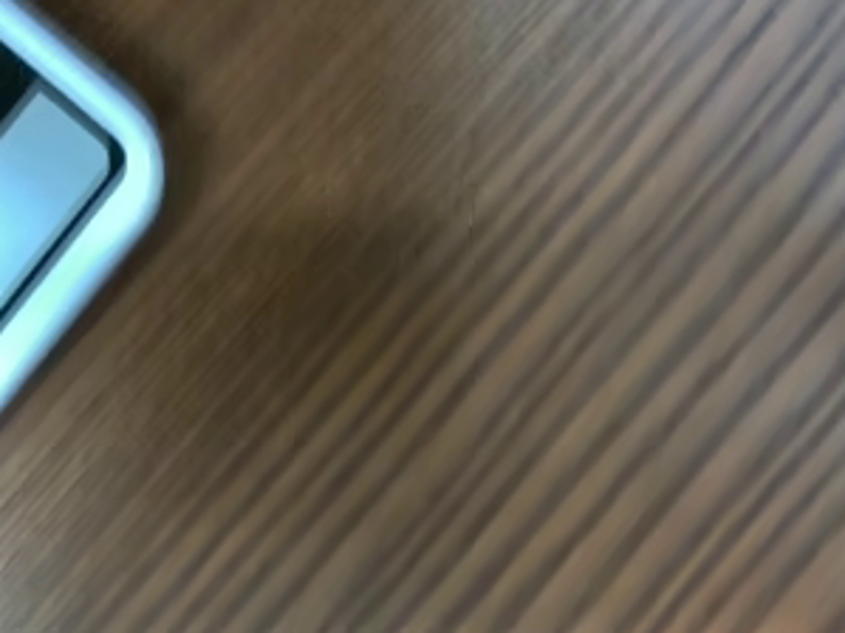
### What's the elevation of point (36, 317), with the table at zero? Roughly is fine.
15 millimetres

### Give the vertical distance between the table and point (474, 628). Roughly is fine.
0 millimetres

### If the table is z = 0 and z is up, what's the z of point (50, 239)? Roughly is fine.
16 millimetres

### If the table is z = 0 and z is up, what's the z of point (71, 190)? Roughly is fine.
17 millimetres

